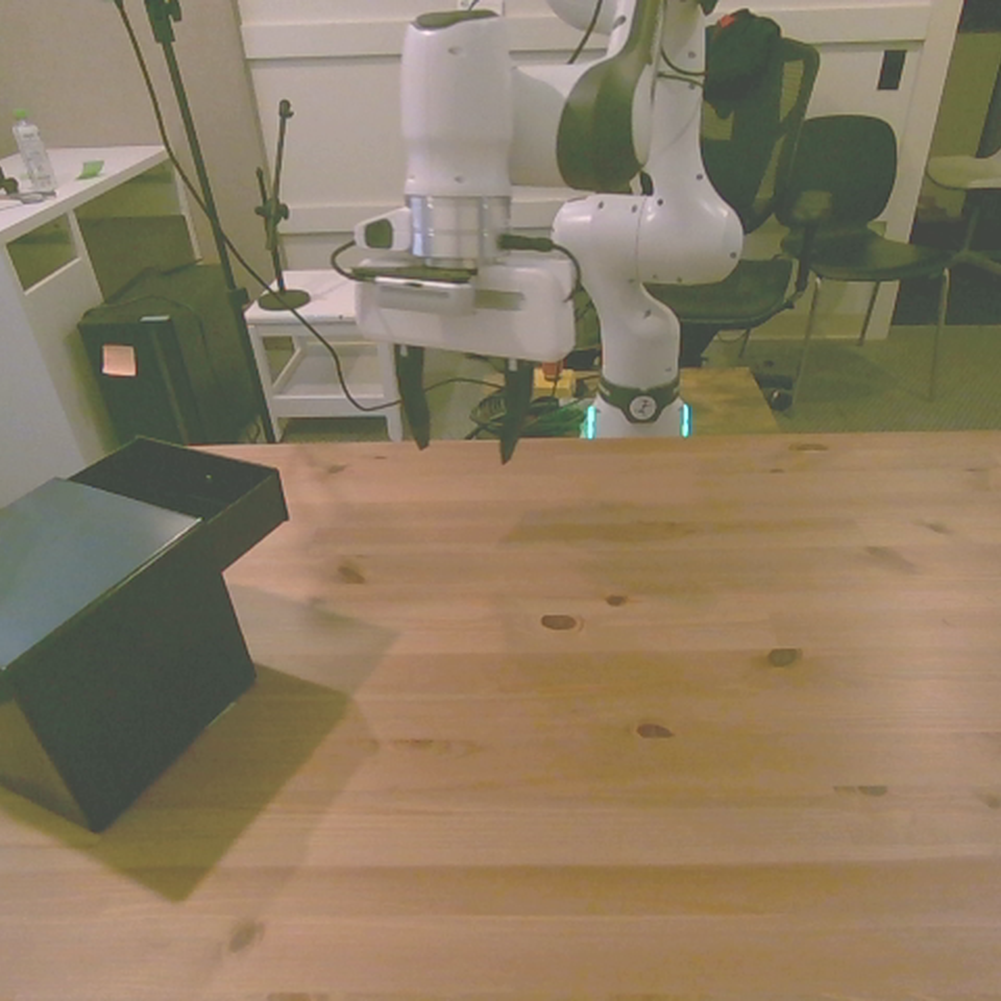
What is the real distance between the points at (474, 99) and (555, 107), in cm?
7.8
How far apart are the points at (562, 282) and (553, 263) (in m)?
0.02
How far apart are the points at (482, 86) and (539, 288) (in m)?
0.15
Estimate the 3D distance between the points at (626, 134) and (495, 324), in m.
0.18
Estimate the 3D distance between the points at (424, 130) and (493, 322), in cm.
14.9
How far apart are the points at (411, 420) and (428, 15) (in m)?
0.32
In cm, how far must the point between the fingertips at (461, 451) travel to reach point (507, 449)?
5.0
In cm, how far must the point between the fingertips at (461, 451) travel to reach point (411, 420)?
5.4
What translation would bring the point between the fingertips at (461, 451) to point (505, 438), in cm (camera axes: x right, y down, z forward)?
4.1, -0.8, -3.9
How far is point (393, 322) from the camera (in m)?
0.70
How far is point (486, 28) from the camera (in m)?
0.58
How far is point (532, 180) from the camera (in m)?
0.68
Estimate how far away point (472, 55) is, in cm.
57.8
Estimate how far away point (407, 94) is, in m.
0.60
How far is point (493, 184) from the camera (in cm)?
62.0
